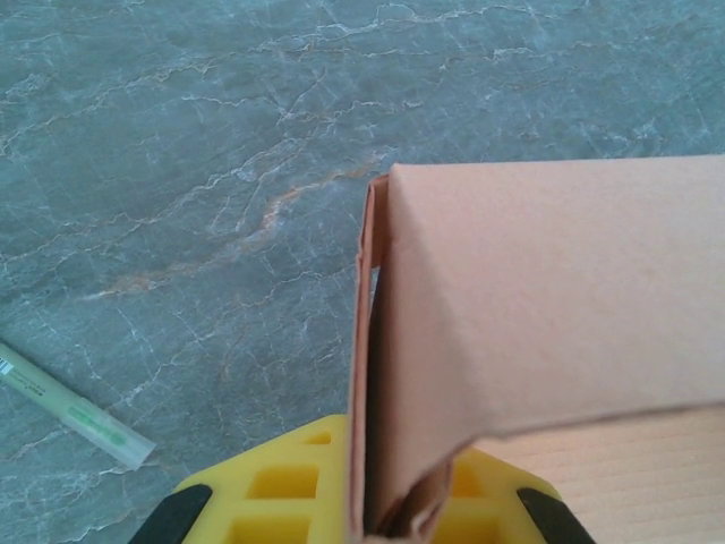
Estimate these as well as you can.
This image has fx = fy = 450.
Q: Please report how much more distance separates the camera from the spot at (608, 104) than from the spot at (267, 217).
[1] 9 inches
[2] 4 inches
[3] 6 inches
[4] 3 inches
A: 2
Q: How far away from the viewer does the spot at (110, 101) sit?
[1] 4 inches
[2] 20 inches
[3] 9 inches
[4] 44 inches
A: 3
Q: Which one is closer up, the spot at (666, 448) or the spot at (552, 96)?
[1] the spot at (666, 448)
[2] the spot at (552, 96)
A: 1
